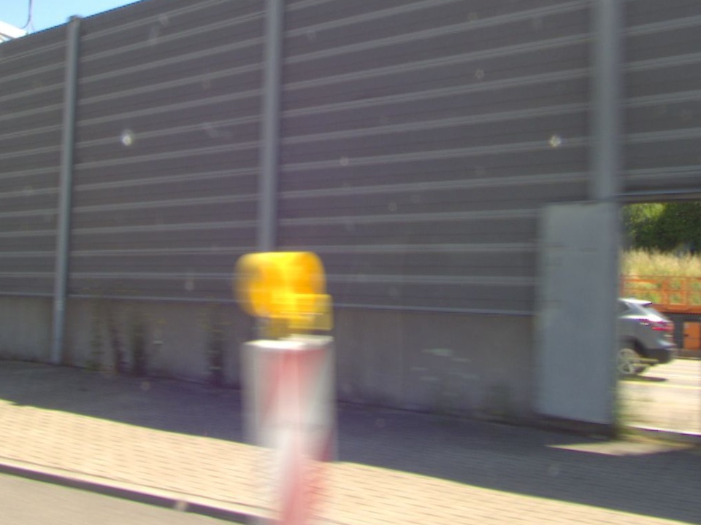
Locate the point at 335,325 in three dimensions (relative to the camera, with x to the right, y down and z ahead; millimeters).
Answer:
(-189, 710, 8413)

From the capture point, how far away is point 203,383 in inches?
367

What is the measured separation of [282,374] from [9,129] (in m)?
6.96

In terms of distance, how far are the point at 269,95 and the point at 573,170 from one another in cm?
384

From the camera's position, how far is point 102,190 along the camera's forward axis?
1067cm

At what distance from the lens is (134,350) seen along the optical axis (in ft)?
32.5

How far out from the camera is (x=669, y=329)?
46.3 feet

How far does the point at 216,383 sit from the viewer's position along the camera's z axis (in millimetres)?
9104

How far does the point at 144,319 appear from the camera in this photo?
9958 millimetres

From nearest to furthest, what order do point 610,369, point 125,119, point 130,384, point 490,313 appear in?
point 610,369, point 490,313, point 130,384, point 125,119

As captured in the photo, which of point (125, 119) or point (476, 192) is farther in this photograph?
point (125, 119)

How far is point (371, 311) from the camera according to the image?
27.0 ft

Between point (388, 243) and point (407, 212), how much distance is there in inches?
16.5

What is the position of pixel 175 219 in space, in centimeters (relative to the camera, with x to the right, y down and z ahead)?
(-247, -58, 991)

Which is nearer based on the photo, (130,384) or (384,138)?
(384,138)

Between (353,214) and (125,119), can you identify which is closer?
(353,214)

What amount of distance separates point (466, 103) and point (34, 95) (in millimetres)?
7681

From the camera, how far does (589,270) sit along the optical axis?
693cm

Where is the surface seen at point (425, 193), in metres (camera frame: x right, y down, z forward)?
(0.81, -0.73, 7.97)

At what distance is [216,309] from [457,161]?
3584 mm

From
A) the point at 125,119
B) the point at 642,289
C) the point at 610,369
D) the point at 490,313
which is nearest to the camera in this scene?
the point at 610,369

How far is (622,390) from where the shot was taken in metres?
6.83

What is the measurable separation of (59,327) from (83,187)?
7.02 feet
